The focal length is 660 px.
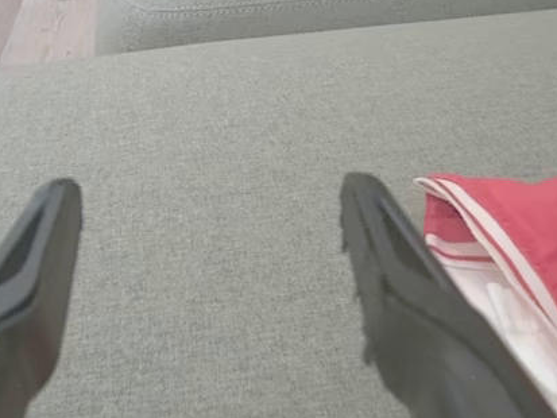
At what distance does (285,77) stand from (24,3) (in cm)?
129.8

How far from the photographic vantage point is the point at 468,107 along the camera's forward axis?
381 millimetres

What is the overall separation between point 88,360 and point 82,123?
0.176 meters

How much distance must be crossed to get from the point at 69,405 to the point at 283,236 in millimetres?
116

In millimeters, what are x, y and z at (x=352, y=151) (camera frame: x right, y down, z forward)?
(38, -31, 349)

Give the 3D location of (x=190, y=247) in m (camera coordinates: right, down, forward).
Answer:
(-0.040, 0.017, 0.298)

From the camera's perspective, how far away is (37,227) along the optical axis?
92 millimetres

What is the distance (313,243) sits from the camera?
298 mm

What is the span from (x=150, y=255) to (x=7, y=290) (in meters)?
0.218

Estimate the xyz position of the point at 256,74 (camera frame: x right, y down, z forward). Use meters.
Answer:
(-0.014, -0.089, 0.432)

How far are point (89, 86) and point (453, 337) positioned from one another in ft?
1.283

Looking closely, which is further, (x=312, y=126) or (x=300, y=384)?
(x=312, y=126)

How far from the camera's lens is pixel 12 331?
7.5 centimetres

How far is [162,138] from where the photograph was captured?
1.203 ft

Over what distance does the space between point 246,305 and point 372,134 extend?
0.135 metres

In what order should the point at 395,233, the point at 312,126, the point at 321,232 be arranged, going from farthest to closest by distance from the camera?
1. the point at 312,126
2. the point at 321,232
3. the point at 395,233

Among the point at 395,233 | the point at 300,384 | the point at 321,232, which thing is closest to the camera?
the point at 395,233

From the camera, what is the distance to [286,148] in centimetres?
35.3

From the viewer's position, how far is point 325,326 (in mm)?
265

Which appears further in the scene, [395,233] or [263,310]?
[263,310]

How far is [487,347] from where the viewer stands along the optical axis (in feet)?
0.251

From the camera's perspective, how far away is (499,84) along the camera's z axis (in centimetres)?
40.2
